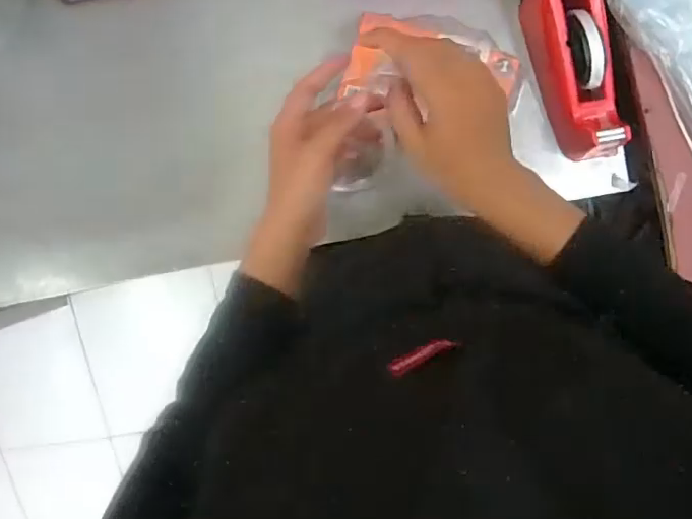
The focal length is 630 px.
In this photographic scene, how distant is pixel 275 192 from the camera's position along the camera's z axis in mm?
457

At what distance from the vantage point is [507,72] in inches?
24.13

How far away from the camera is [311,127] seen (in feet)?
1.506

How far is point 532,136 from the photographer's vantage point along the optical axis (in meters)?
0.718

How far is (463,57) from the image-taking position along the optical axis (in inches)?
15.75

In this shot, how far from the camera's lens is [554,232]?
16.32 inches

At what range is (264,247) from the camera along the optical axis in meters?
0.449

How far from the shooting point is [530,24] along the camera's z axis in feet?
2.106

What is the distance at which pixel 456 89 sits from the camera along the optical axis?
0.397 metres
